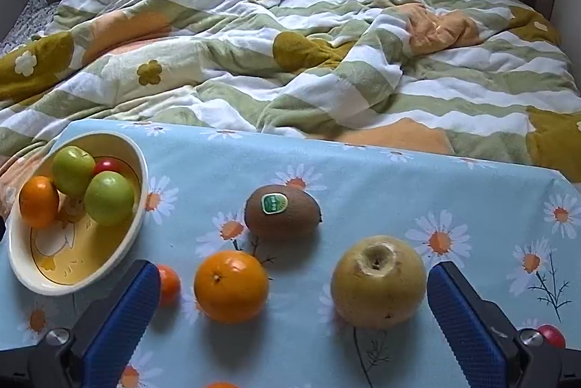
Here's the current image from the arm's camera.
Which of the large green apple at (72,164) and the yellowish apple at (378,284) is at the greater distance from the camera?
The large green apple
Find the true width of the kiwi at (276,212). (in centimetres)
About 4.6 centimetres
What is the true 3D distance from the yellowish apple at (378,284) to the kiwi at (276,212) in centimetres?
About 10.5 centimetres
